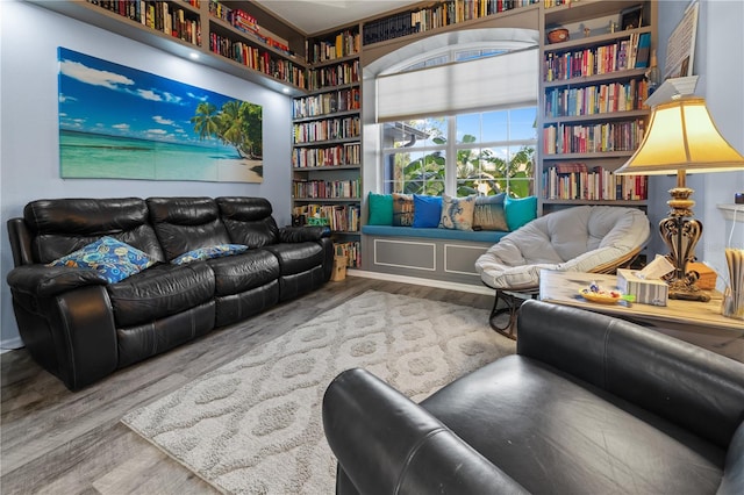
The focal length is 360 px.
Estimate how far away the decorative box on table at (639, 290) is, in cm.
133.9
